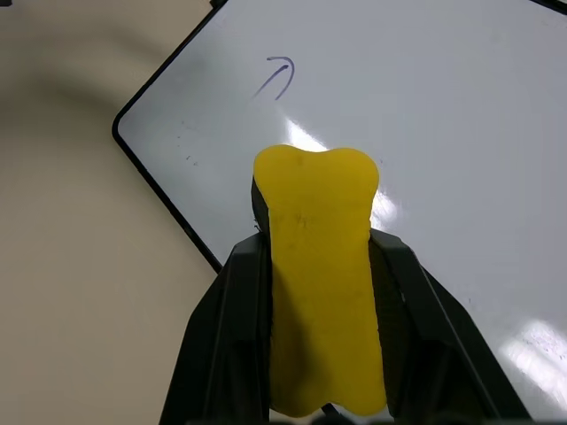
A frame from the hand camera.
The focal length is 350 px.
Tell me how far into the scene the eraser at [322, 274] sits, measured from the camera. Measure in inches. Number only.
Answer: 3.3
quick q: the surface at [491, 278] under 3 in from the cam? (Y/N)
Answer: N
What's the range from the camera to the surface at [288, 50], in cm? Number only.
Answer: 19.9
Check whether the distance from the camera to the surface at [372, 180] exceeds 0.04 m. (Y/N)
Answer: Y
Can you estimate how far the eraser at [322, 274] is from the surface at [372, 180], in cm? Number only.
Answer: 3.1
